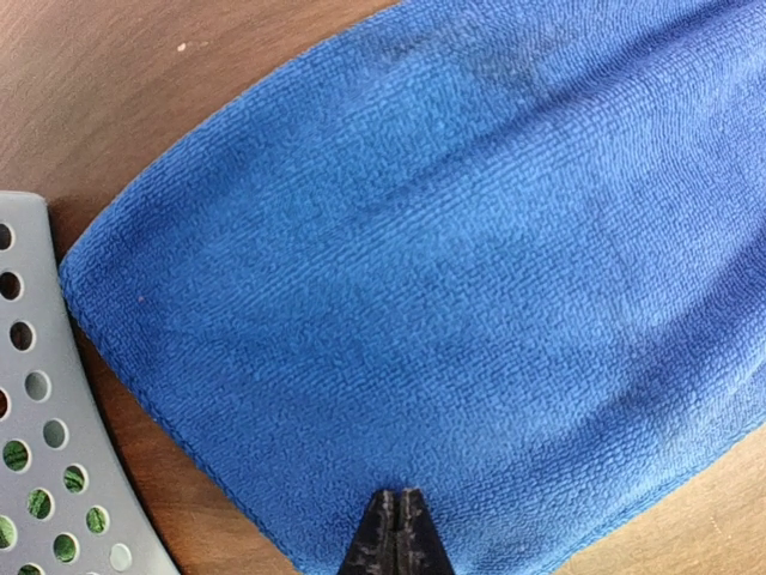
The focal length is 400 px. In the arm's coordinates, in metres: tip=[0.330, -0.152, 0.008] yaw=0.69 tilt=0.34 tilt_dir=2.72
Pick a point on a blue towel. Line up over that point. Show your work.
Blue towel: pixel (453, 264)
Spot straight below the gripper: (398, 503)
Offset right in the picture ≈ 0.011 m
Offset up in the picture ≈ 0.061 m
Picture right, in the arm's axes = (cos(yaw), sin(yaw)) = (cos(0.69), sin(0.69)) = (0.771, 0.637)
Picture up, in the arm's axes = (-sin(yaw), cos(yaw)) = (-0.637, 0.771)
Move = offset right × picture right + offset up × picture up = 0.011 × (0.771, 0.637) + 0.061 × (-0.637, 0.771) = (-0.030, 0.054) m
Goal = tip + move = (0.330, -0.152) + (-0.030, 0.054) = (0.300, -0.098) m
Length of the move = √((-0.030)² + 0.054²) = 0.062 m
Already lined up (within 0.02 m)? 0.062 ≥ 0.02, so no
